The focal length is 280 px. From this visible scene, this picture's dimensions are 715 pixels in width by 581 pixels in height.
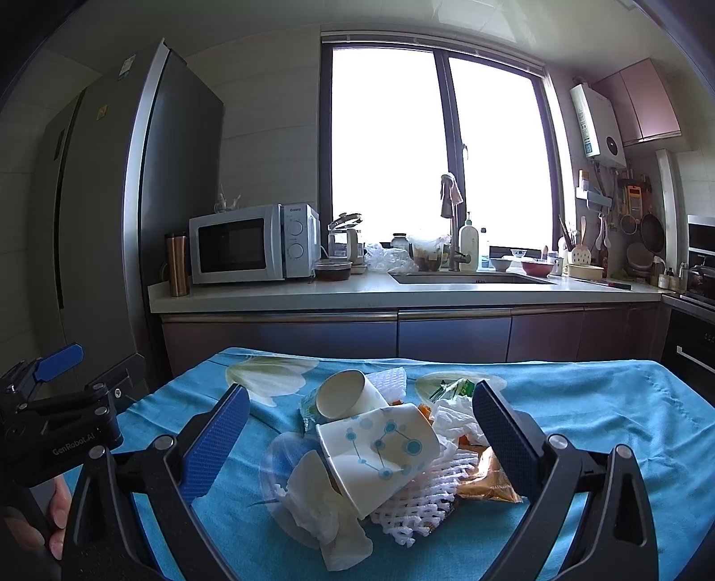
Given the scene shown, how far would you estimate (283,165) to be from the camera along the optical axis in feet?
3.684

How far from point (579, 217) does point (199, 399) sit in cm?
182.6

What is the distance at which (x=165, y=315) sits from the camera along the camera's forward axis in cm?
69.5

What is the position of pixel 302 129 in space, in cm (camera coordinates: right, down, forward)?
(-27.4, -85.9, 108.6)

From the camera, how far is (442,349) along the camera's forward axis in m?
0.717

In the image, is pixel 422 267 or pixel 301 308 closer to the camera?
pixel 301 308

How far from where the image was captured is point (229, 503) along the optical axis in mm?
177

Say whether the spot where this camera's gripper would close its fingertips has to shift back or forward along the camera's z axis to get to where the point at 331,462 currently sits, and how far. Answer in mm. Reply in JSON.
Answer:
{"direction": "forward", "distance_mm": 38}

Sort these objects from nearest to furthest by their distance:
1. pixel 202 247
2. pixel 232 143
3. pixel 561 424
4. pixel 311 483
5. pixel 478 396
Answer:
pixel 478 396
pixel 311 483
pixel 561 424
pixel 202 247
pixel 232 143

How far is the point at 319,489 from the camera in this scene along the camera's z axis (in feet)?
0.547

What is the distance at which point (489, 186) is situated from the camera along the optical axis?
128.7 cm

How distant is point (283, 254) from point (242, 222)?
0.179 m

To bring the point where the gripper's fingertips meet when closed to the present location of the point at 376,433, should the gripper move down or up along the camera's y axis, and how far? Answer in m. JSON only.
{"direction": "down", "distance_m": 0.056}

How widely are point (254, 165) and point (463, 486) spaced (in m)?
1.380

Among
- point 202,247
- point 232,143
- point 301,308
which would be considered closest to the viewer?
point 301,308

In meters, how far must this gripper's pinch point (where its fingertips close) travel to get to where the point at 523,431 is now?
0.078

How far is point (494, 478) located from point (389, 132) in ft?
4.852

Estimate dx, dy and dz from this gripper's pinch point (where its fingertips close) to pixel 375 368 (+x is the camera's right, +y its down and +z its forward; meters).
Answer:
(0.024, 0.056, 0.296)

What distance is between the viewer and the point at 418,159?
1241 mm

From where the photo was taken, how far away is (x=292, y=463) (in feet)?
0.782

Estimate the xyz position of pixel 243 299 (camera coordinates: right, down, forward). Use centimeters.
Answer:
(-30.8, -2.7, 68.3)

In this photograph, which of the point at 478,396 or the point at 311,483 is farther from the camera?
the point at 311,483

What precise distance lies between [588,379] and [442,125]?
1.411 metres

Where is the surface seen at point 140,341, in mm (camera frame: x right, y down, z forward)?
(-669, 98, 635)

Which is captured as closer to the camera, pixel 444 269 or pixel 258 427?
pixel 258 427

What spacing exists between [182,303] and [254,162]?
0.806 m

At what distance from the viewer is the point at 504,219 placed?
1328 millimetres
